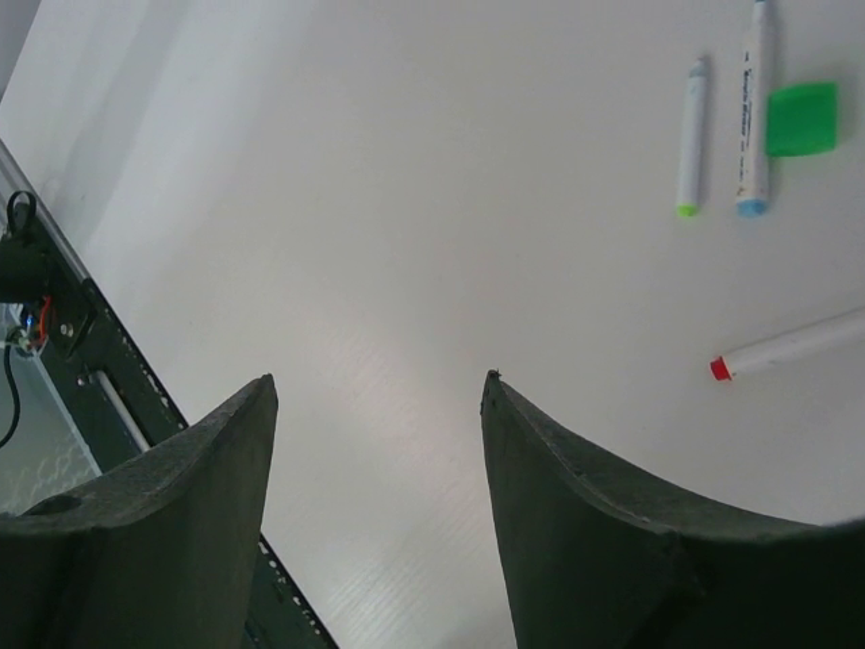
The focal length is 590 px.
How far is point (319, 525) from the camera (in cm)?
43.0
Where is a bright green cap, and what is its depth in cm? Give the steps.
Pixel: (803, 104)
Opposite edges: (802, 85), (802, 154)
Size in the image = 154 - 85 = 69 px
Real size: about 3.2 cm
Distance = focal length * real size / size in the image = 590 * 3.2 / 69 = 27.4 cm
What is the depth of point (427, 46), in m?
0.391
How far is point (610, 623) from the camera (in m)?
0.067
